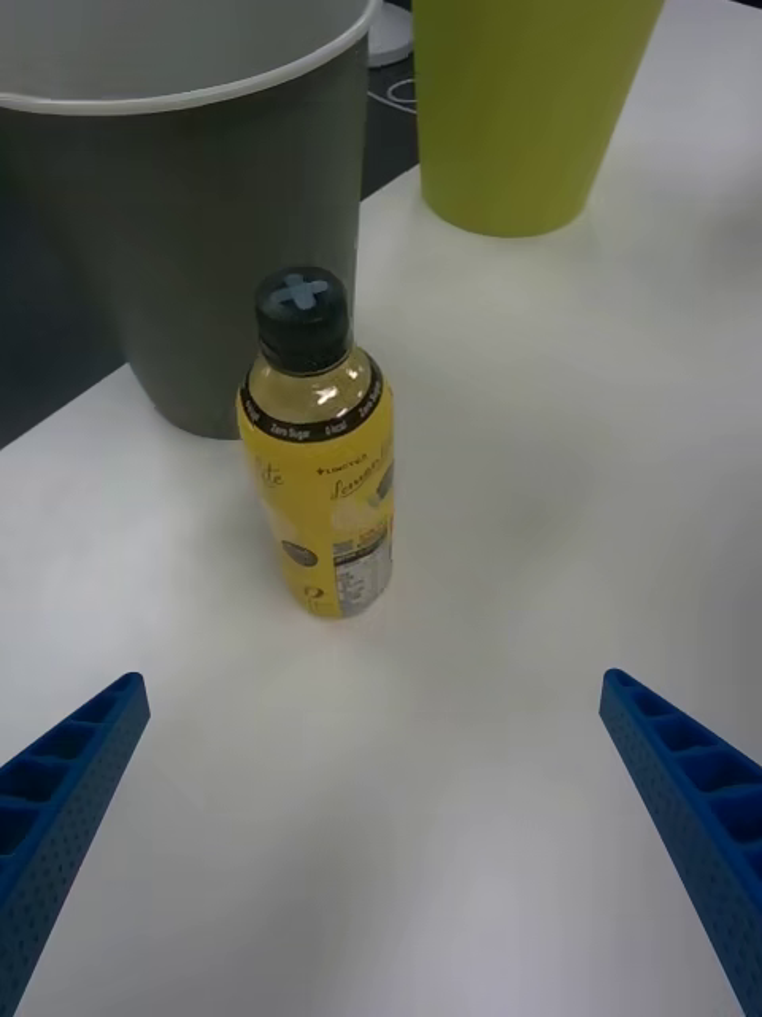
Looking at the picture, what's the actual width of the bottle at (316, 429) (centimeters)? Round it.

~6 cm

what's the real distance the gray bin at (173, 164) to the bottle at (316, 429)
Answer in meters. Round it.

~0.13 m

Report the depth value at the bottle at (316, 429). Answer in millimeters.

~226 mm

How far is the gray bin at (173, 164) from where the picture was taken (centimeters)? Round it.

~25 cm

